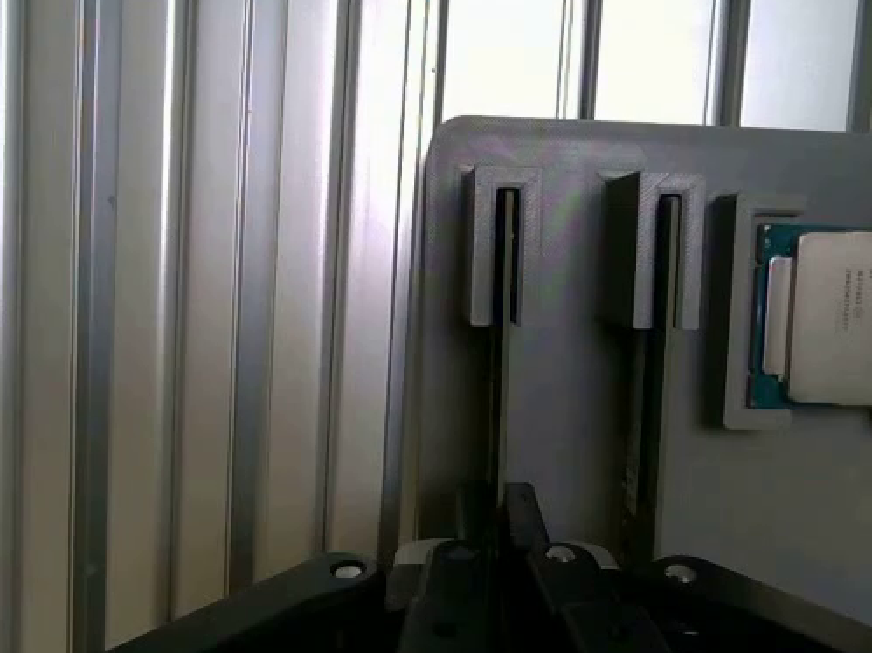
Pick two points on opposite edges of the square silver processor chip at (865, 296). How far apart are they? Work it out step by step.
Physical span ≈ 4.2 cm
Edge pixels: (859, 404), (870, 233)
Apparent span = √((870 - 859)² + (404 - 233)²) = 171 px
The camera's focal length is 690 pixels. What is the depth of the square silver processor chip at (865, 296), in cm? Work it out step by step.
Depth = focal length × physical span / apparent span = 690 × 4.2 / 171 = 16.9 cm
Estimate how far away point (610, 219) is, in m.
0.17
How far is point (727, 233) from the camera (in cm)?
16.8
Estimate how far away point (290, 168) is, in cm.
17.6
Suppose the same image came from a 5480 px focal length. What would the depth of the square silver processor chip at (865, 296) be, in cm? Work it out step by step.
Depth = focal length × physical span / apparent span = 5480 × 4.2 / 171 = 134.6 cm
